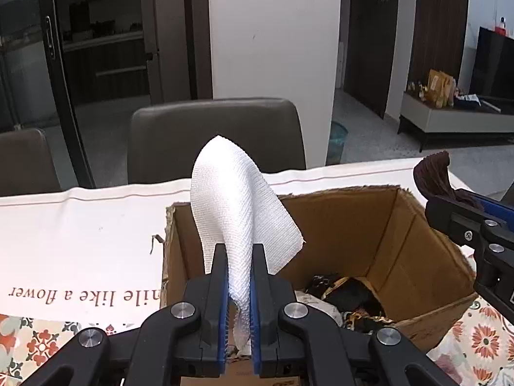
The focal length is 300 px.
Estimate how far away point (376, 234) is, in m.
0.309
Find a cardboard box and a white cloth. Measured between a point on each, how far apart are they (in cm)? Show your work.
Cardboard box: at (373, 233), depth ≈ 30.8 cm
White cloth: at (237, 211), depth ≈ 12.8 cm
Offset across the image ≈ 15.8 cm
Depth offset = 30.8 - 12.8 = 18.0 cm
Total distance = √(offset across the image² + depth offset²) = √(15.8² + 18.0²) = 24.0 cm
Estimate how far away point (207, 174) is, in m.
0.149
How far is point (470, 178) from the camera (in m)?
1.810
